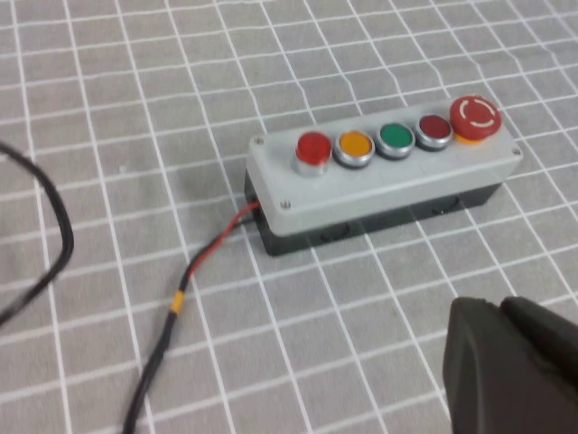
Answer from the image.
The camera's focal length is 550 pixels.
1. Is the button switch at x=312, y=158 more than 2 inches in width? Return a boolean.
False
